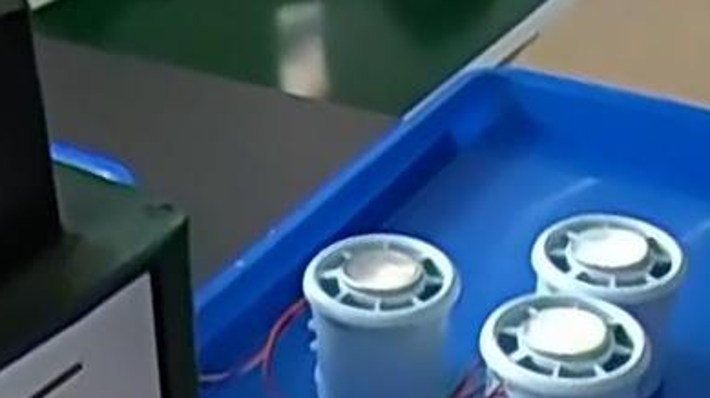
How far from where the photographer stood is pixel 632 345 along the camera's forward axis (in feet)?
1.468

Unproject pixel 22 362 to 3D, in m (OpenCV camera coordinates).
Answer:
(-0.033, 0.016, 0.128)

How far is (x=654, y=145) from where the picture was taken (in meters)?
0.690

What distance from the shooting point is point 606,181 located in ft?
2.316

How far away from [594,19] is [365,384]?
0.537 metres

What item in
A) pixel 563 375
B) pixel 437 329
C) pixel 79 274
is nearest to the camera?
pixel 79 274

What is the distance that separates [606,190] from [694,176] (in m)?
0.049

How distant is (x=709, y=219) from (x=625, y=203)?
47 mm

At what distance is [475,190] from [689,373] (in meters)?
0.227

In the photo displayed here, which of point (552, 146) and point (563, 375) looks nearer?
point (563, 375)

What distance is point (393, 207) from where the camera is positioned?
2.239 feet

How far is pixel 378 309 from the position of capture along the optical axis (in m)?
0.464

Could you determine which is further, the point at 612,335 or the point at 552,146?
the point at 552,146

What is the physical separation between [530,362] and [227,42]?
0.973 meters

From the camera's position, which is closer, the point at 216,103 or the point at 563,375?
the point at 563,375

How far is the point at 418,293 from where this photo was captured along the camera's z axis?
18.77 inches

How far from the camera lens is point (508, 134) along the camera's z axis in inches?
28.36

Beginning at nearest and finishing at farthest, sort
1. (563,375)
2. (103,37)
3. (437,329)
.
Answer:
(563,375) → (437,329) → (103,37)

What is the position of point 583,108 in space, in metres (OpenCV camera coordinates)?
(0.124, -0.049, 0.706)

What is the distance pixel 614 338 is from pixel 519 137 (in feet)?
0.914

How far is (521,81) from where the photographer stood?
71.7 centimetres

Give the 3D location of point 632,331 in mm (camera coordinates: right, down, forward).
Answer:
(97, 46, 451)

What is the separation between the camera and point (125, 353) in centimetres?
14.1
